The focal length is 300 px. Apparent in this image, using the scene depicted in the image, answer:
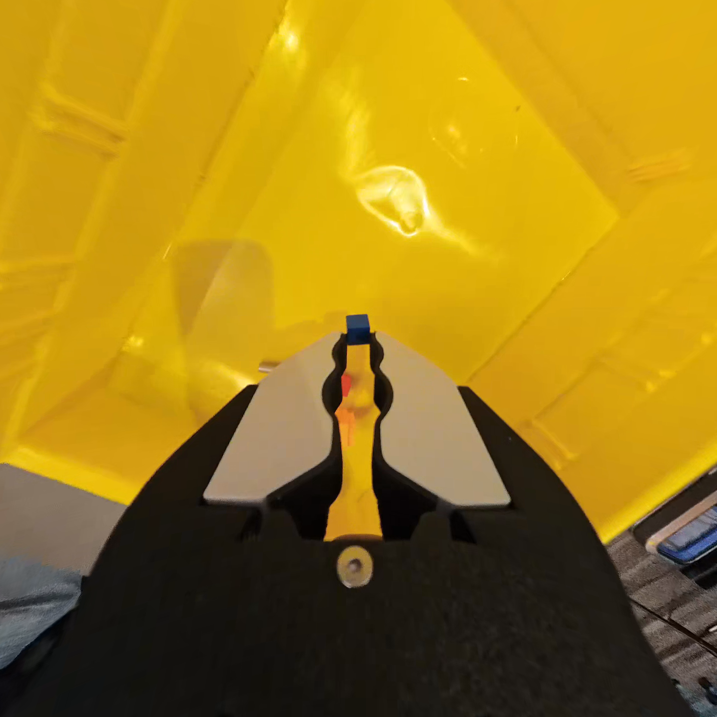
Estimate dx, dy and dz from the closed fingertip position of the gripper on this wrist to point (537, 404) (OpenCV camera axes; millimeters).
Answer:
(90, 33, 7)

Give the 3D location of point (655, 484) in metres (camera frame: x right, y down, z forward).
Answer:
(0.101, 0.043, 0.102)

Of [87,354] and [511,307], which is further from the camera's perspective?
[511,307]

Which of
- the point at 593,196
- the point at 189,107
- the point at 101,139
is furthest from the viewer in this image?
the point at 593,196

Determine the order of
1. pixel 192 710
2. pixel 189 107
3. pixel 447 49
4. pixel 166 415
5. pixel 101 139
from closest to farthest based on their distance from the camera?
pixel 192 710 < pixel 101 139 < pixel 189 107 < pixel 447 49 < pixel 166 415

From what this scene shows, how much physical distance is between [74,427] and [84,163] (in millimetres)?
127

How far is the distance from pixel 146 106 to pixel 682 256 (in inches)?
8.18

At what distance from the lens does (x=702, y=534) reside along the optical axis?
2.801 ft

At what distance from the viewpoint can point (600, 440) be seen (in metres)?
0.121

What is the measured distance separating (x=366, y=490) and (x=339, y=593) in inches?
7.52

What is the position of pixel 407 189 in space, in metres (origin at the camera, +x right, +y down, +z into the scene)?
(0.024, -0.084, 0.149)

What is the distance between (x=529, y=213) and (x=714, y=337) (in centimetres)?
9.3

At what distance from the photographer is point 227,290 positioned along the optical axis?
0.526ft

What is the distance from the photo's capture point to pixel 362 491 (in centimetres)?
22.7

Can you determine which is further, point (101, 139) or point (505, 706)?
point (101, 139)

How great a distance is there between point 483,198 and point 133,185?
0.152 meters

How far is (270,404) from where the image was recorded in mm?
87

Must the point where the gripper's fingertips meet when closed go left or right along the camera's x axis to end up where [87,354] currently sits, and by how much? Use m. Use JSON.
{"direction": "left", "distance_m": 0.126}

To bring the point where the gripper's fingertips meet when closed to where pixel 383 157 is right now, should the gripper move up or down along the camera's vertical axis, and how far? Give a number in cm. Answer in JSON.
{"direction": "up", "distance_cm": 8.6}

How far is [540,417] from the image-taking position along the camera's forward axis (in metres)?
0.146

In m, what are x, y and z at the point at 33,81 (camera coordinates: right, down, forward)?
(-0.070, -0.060, 0.065)

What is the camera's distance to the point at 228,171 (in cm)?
13.9

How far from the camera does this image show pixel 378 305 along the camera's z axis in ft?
0.561

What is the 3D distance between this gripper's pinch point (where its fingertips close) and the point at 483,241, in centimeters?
8.9

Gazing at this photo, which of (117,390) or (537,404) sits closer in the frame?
(537,404)

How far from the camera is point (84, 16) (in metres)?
0.066

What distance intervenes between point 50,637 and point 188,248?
2.182 feet
